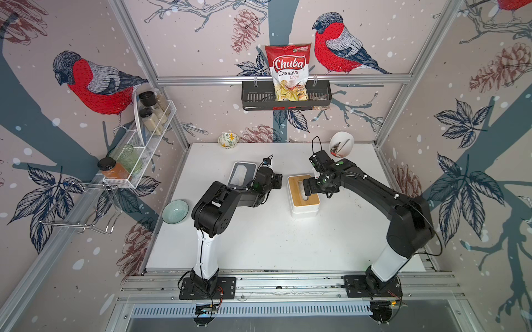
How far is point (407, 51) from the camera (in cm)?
87.4
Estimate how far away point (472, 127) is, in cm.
68.1
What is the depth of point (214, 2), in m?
0.75
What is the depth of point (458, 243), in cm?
74.8
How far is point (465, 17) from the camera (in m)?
0.70
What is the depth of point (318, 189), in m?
0.78
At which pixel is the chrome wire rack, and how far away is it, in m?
(96, 205), 0.656 m
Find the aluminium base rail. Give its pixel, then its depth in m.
(138, 287), 0.760 m
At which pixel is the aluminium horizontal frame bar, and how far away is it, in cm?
(359, 79), 96.1 cm
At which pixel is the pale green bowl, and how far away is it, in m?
(174, 212), 0.922 m
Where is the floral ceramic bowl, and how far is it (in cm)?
(227, 140), 122.3 cm
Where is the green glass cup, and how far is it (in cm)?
(125, 155), 71.3 cm
